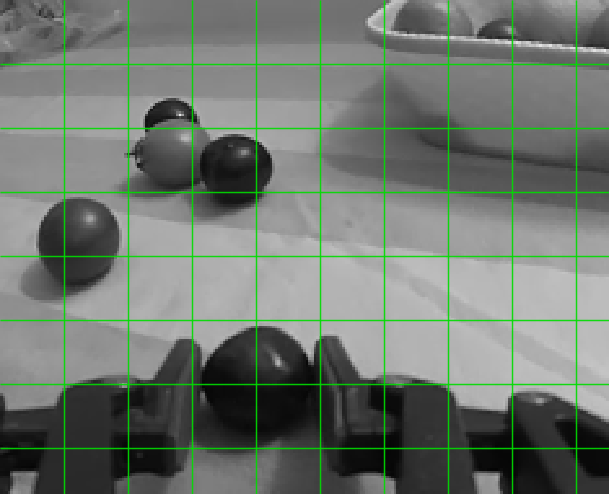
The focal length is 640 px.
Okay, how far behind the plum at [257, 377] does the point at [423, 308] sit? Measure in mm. 51 millimetres.
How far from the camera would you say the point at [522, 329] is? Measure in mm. 177 millimetres.
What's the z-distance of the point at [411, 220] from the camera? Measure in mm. 229 millimetres.
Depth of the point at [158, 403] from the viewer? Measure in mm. 107 millimetres.
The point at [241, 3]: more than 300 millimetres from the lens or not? Yes.
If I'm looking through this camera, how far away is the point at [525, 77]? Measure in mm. 220 millimetres.
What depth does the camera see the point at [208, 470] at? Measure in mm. 147 millimetres.
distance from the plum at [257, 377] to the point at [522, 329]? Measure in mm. 82 millimetres.
